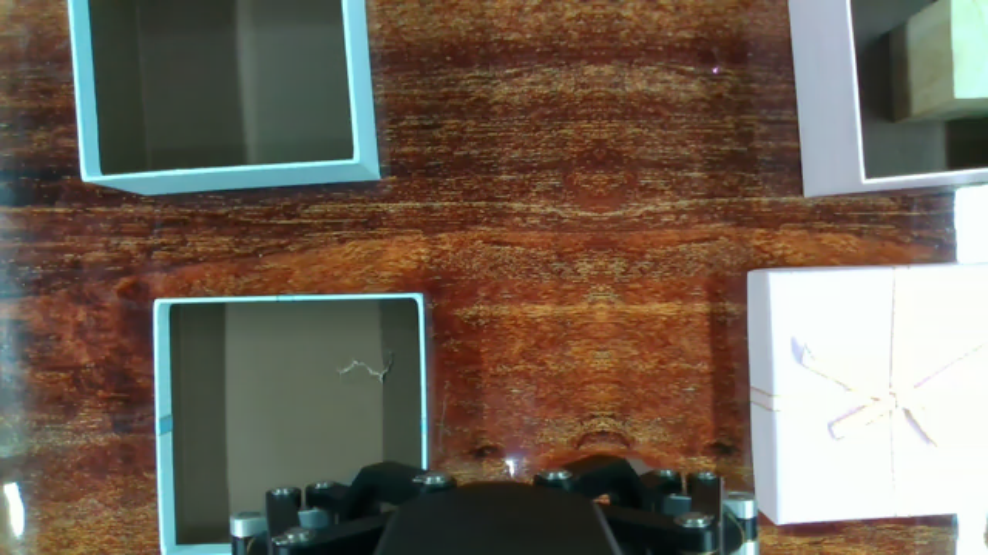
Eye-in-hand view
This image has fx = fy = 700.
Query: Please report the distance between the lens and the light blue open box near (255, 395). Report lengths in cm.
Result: 44.2 cm
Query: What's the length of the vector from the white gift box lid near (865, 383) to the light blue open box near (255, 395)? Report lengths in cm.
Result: 37.2 cm
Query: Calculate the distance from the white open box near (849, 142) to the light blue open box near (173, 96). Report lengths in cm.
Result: 40.1 cm
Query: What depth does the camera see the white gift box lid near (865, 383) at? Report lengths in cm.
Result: 41.5 cm
